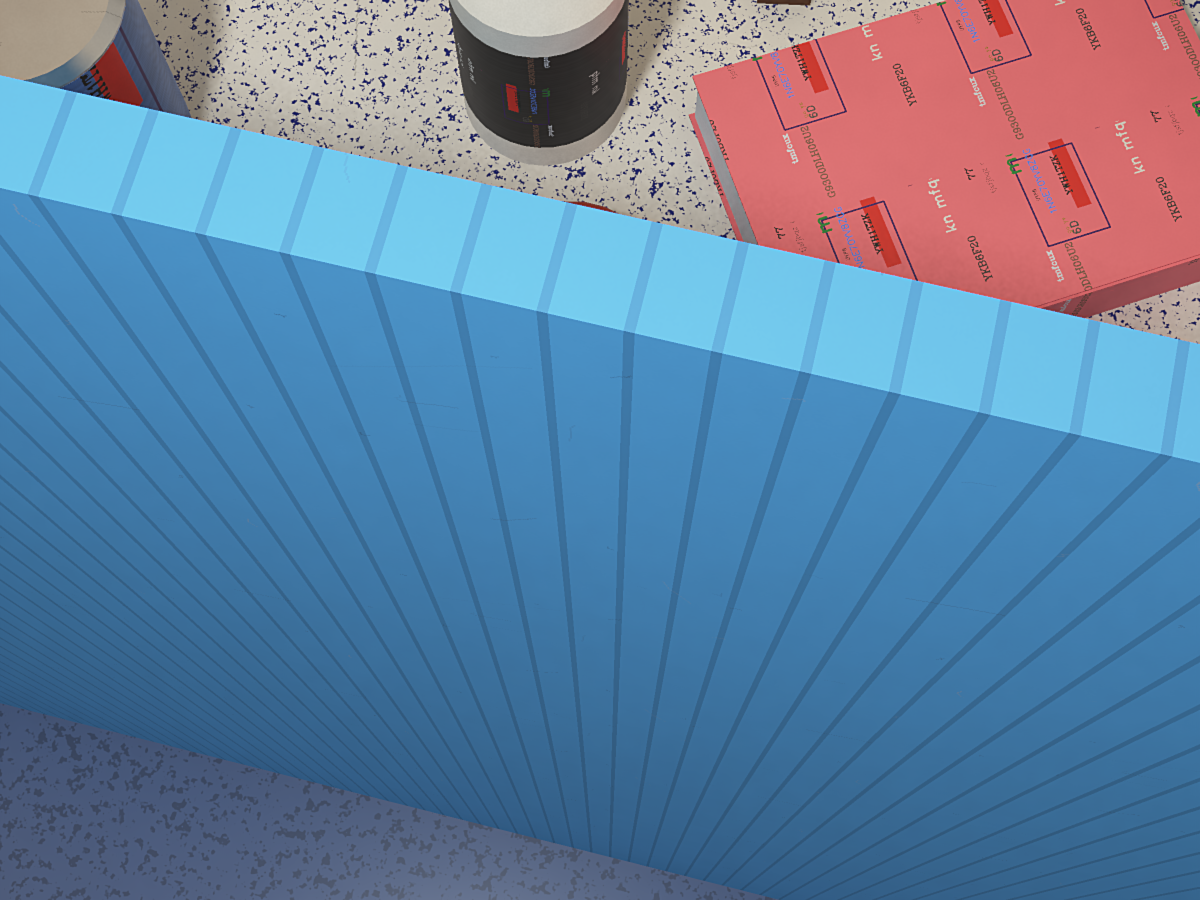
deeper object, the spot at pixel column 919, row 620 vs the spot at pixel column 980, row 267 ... the spot at pixel column 980, row 267
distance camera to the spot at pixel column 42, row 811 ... 1343 mm
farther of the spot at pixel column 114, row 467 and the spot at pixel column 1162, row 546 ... the spot at pixel column 114, row 467
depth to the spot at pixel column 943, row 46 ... 659 mm
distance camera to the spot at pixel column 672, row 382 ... 301 mm
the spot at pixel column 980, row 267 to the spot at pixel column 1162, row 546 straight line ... 325 mm
